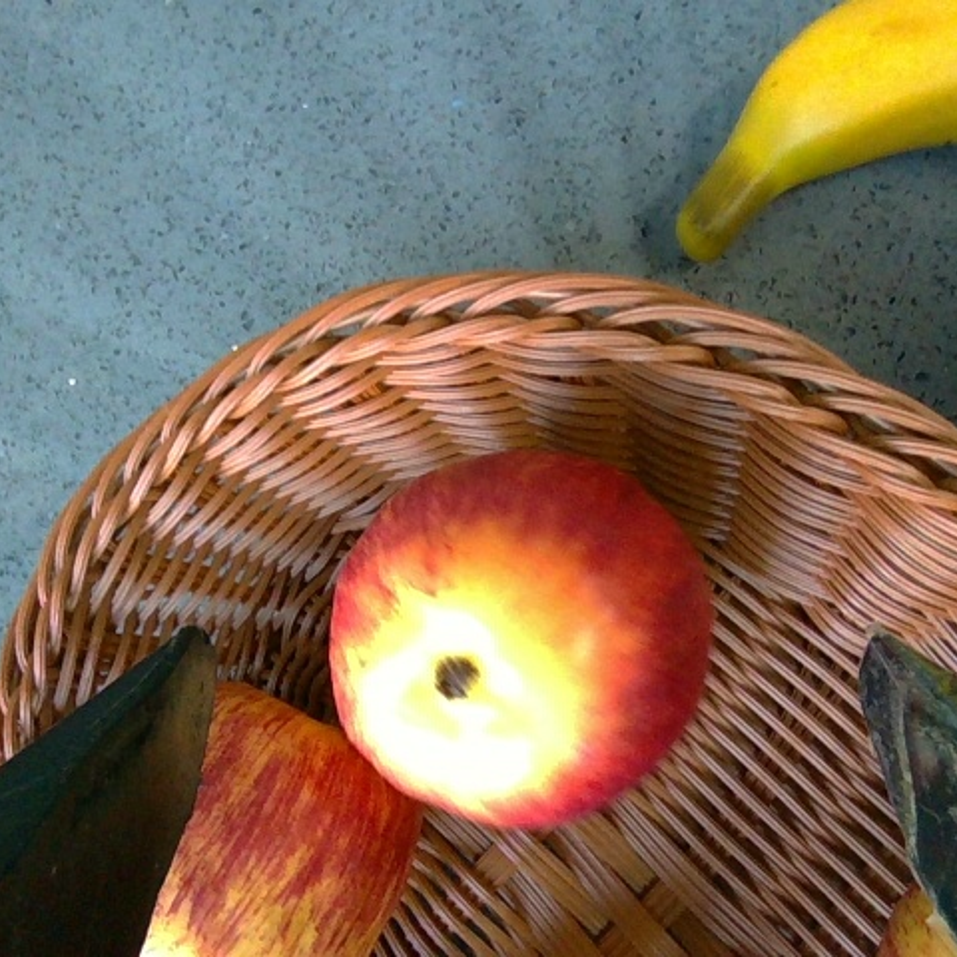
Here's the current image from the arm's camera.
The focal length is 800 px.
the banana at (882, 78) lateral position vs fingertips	4 in right.
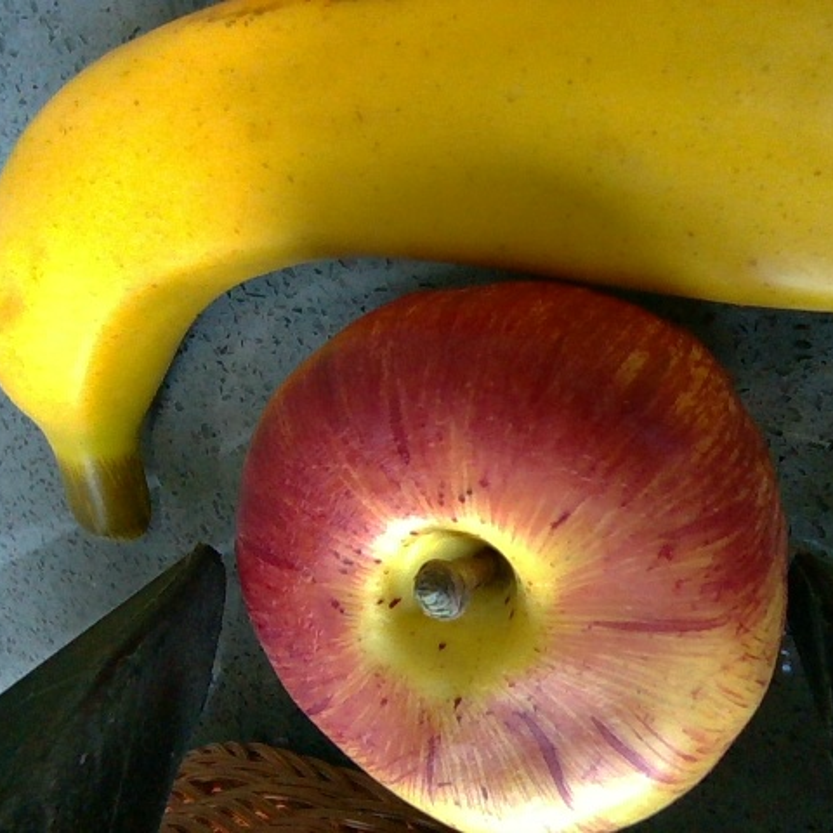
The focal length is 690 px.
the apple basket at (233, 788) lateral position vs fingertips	2 in left.
